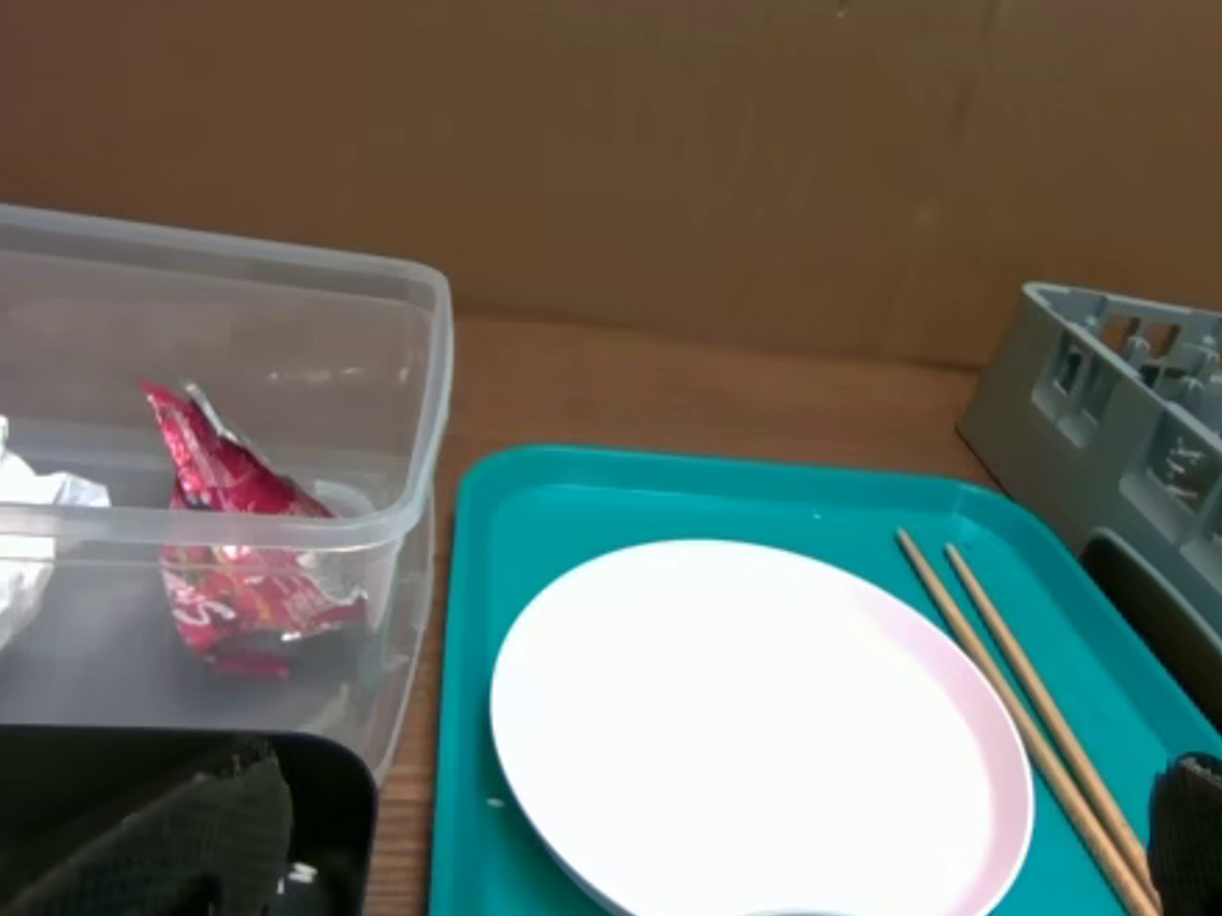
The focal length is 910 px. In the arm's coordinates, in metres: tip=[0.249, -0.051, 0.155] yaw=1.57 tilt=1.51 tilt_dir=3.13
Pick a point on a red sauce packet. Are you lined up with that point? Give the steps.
Red sauce packet: pixel (260, 602)
Where the gripper would land if lowered straight down: below the image
Gap right in the image ≈ -0.097 m
Gap up in the image ≈ 0.112 m
Image right, in the arm's axes = (cos(yaw), sin(yaw)) = (cos(1.57), sin(1.57)) = (0.001, 1.000)
Image up, in the arm's axes = (-sin(yaw), cos(yaw)) = (-1.000, 0.001)
Move = gap right × image right + gap up × image up = -0.097 × (0.001, 1.000) + 0.112 × (-1.000, 0.001) = (-0.112, -0.097) m
New position = tip + move = (0.249, -0.051) + (-0.112, -0.097) = (0.137, -0.148) m
Length of the move = √((-0.112)² + (-0.097)²) = 0.148 m
Lined up (within 0.02 m)? 0.148 ≥ 0.02, so no
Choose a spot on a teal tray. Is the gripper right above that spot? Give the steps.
Teal tray: pixel (558, 505)
Where the gripper would land if lowered straight down: below the image
Gap right in the image ≈ -0.041 m
Gap up in the image ≈ 0.292 m
Image right, in the arm's axes = (cos(yaw), sin(yaw)) = (cos(1.57), sin(1.57)) = (0.001, 1.000)
Image up, in the arm's axes = (-sin(yaw), cos(yaw)) = (-1.000, 0.001)
Move = gap right × image right + gap up × image up = -0.041 × (0.001, 1.000) + 0.292 × (-1.000, 0.001) = (-0.292, -0.041) m
New position = tip + move = (0.249, -0.051) + (-0.292, -0.041) = (-0.043, -0.092) m
Length of the move = √((-0.292)² + (-0.041)²) = 0.295 m
Lined up (within 0.02 m)? 0.295 ≥ 0.02, so no
